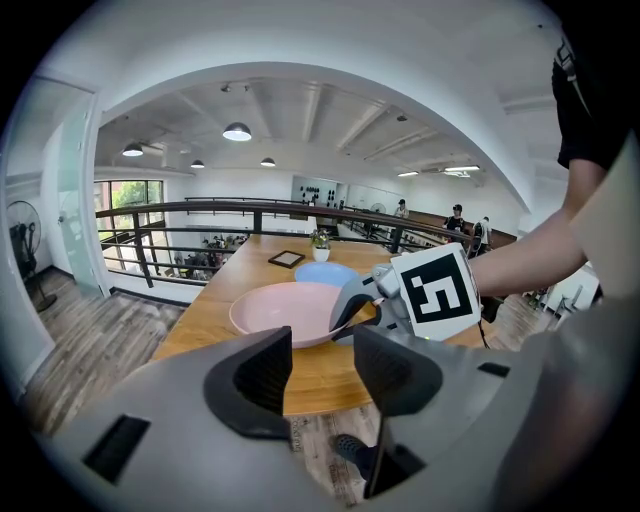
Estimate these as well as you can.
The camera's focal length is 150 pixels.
| camera-to-pixel (212,179) distance | 4.50 m |
| depth reading for pixel (355,178) | 5.45 m |
| sensor-to-pixel (432,133) distance | 2.47 m |
| depth of pixel (457,266) | 0.09 m |
| depth of pixel (344,162) | 5.15 m |
